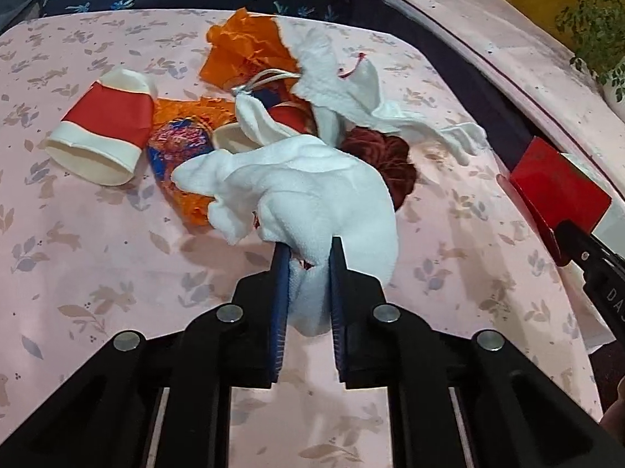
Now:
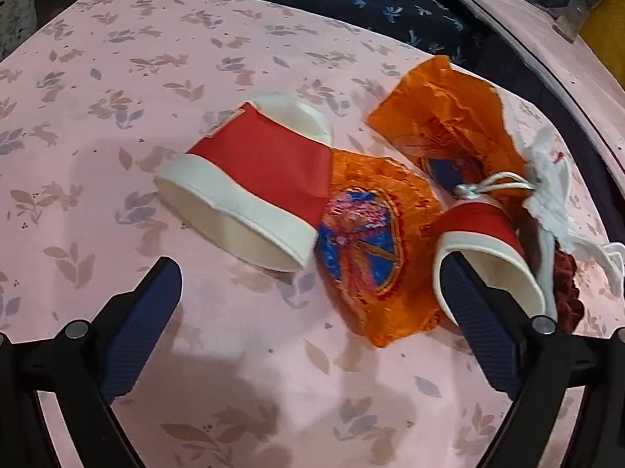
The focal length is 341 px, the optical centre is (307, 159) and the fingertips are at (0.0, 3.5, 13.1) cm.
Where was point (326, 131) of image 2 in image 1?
[145, 85]
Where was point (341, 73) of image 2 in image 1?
[182, 48]
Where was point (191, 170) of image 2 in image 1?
[61, 130]
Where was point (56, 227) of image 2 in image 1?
out of view
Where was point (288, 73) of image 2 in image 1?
[140, 59]
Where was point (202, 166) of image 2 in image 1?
[67, 126]
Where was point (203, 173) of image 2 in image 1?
[67, 129]
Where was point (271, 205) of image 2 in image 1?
[109, 138]
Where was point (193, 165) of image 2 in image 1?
[62, 126]
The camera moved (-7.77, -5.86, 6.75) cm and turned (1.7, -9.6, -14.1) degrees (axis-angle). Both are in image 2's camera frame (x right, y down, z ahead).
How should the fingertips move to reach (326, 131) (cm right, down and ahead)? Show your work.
Match in image 1: (145, 85)
Lens distortion: too large to triangulate
Estimated depth ≈ 18.8 cm
Right of the camera = (x − centre x) × depth ÷ focal length = (326 − 307) × 18.8 ÷ 341 = 1.0 cm
Down from the camera = (y − centre y) × depth ÷ focal length = (131 − 159) × 18.8 ÷ 341 = -1.5 cm
Offset = (right, down, depth) − fingertips = (1.0, -1.5, 18.8) − (0.0, 3.5, 13.1) = (1.0, -5.0, 5.7) cm
Would the fingertips close on that exact spot? no
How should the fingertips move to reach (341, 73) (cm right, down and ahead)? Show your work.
Match in image 1: (182, 48)
Lens distortion: too large to triangulate
Estimated depth ≈ 30.6 cm
Right of the camera ≈ 3.1 cm
Down from the camera ≈ -7.9 cm
Offset = (right, down, depth) − fingertips = (3.1, -7.9, 30.6) − (0.0, 3.5, 13.1) = (3.1, -11.4, 17.5) cm
Would the fingertips close on that exact spot? no
